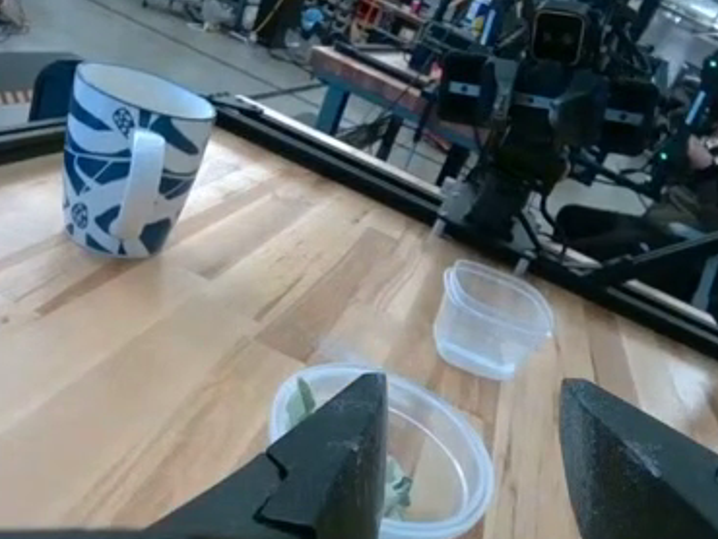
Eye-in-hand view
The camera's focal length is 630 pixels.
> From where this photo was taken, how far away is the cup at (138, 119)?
around 14.9 in
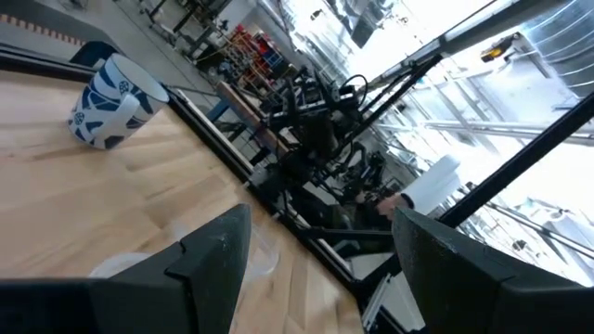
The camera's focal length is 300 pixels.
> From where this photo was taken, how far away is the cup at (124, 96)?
around 14.7 in
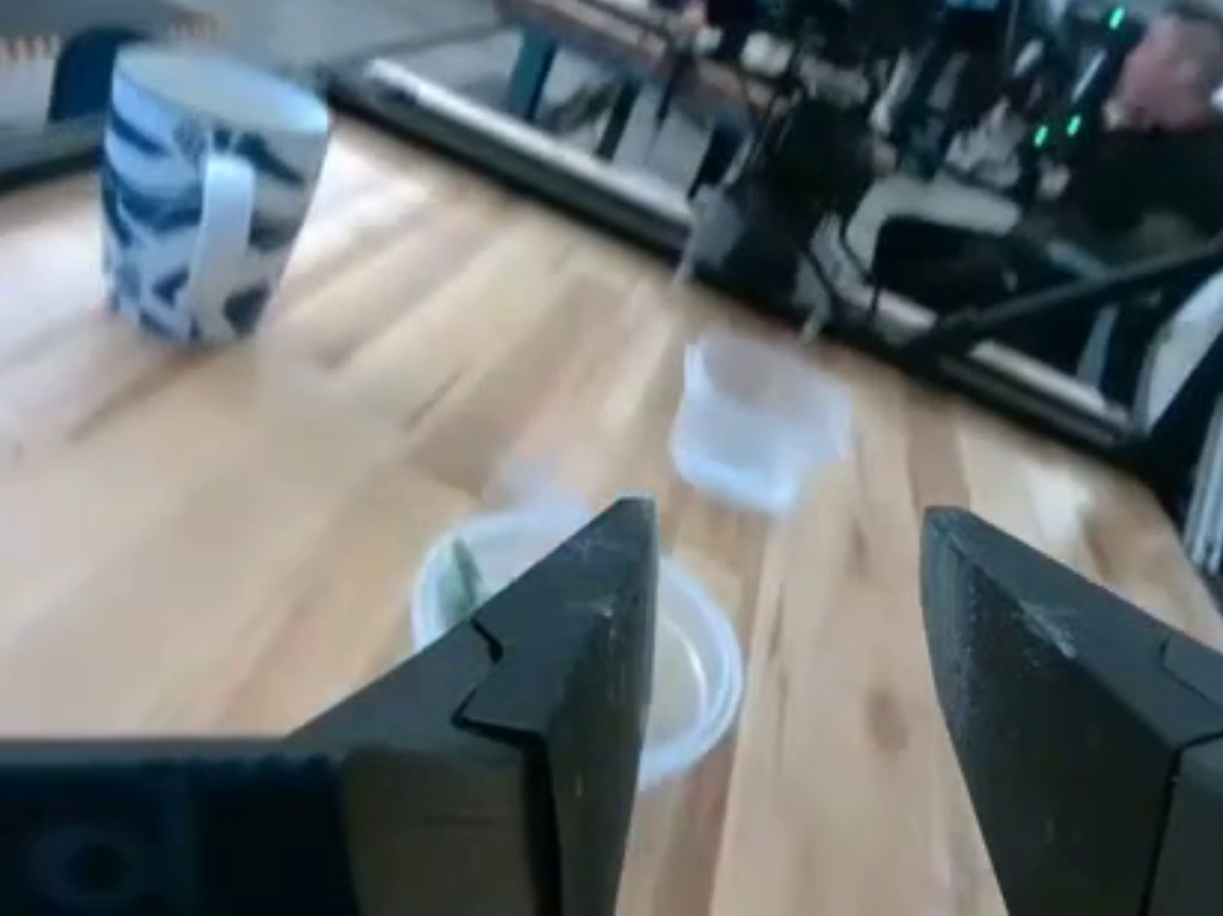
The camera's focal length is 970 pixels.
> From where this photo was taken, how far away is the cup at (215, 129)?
around 15.1 in
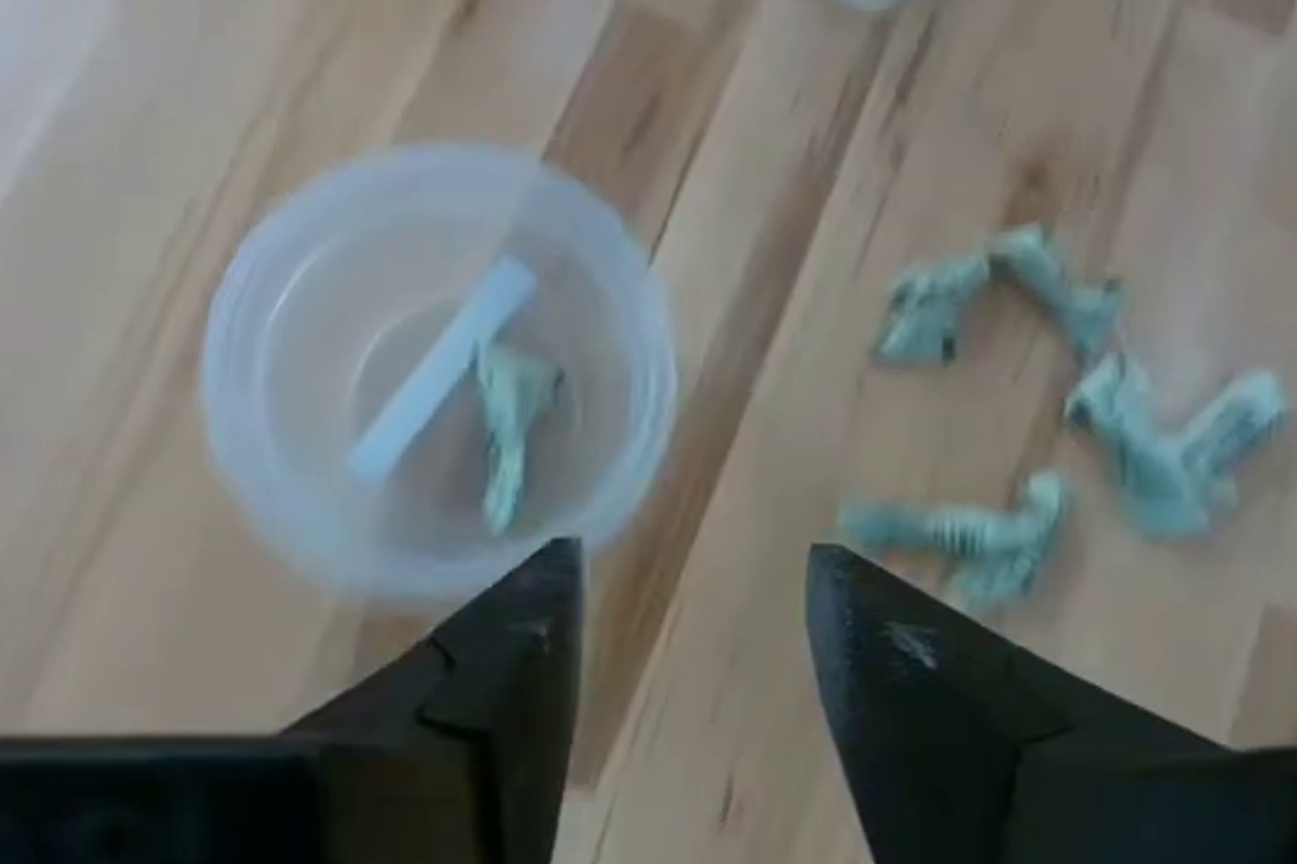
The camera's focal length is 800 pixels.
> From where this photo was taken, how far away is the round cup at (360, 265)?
around 9.2 in
